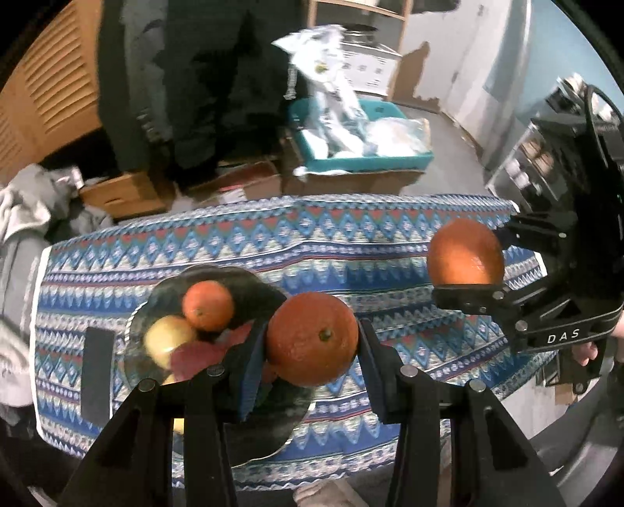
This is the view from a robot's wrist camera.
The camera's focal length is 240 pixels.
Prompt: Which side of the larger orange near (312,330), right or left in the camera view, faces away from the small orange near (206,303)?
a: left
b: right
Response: b

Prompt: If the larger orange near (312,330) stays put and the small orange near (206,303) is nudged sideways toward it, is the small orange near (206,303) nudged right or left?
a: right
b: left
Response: a

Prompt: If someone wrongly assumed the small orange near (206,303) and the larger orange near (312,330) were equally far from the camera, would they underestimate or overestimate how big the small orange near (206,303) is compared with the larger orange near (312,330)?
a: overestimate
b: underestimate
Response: b

